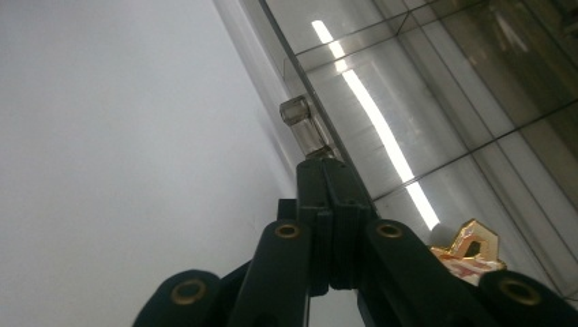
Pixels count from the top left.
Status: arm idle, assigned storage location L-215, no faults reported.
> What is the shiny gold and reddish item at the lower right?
A shiny wrapper or packet
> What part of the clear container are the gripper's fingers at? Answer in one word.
Handle
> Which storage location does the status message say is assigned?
L-215
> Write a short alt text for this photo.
Dark gripper at a clear compartment
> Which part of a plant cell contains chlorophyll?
The chloroplast
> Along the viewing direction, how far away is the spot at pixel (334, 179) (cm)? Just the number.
8.4
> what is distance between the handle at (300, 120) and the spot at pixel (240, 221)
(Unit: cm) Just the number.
5.1
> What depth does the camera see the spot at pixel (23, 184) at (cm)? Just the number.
12.8
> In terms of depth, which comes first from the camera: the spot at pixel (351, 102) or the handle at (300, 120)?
handle at (300, 120)
